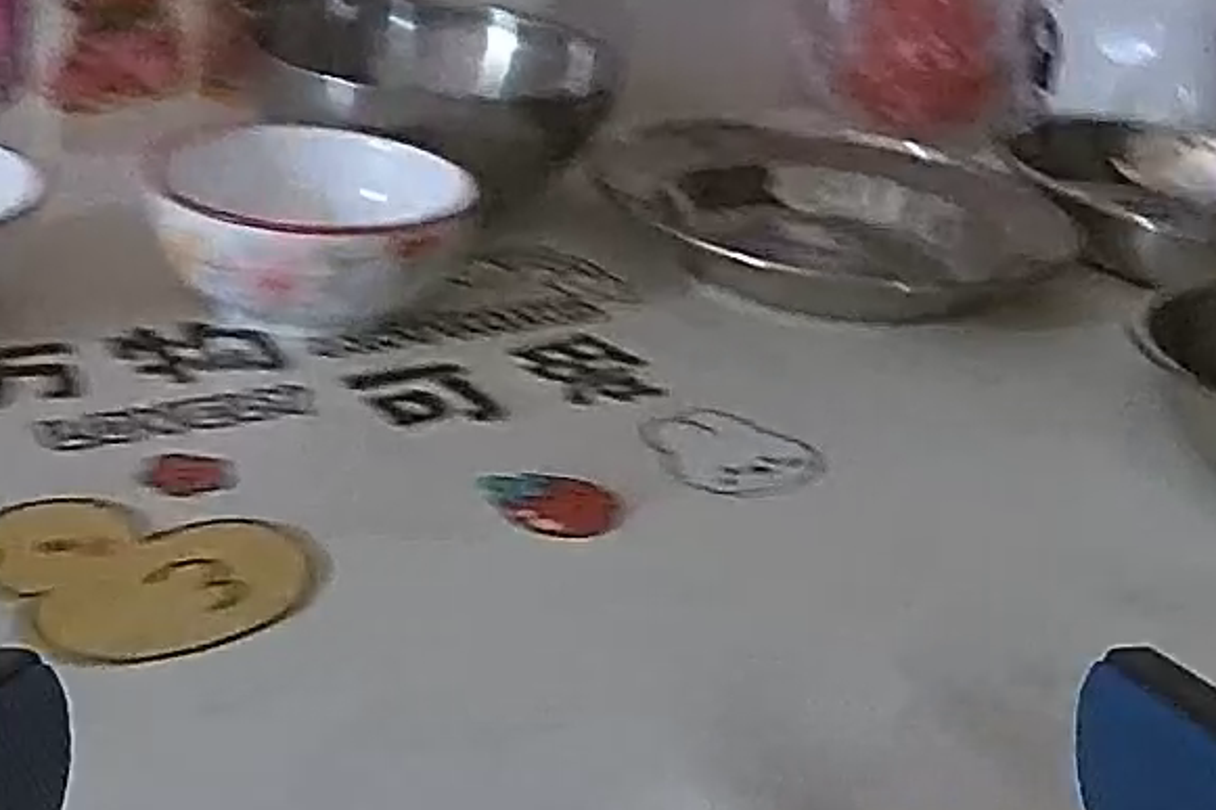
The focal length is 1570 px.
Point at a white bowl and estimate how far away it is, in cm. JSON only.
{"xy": [327, 248], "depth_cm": 37.7}
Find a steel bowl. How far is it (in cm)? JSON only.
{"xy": [909, 229], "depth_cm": 53.9}
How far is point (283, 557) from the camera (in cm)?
30.7
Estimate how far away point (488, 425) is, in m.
0.372
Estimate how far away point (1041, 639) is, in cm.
30.9
